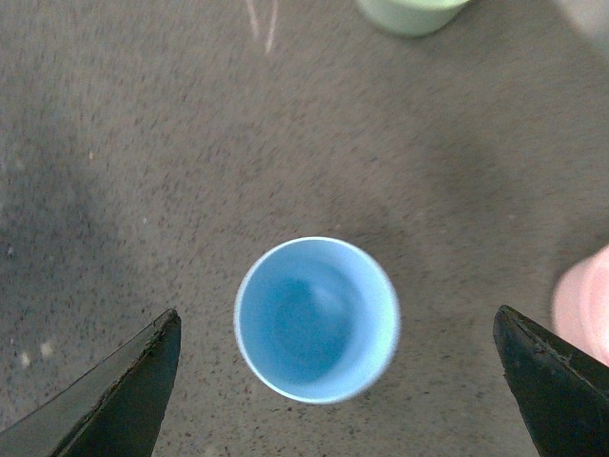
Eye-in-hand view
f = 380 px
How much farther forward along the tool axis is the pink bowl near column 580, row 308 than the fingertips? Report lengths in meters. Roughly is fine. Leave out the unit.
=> 0.14
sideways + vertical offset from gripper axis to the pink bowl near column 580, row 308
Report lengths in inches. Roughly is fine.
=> 8 to the right, 5 down
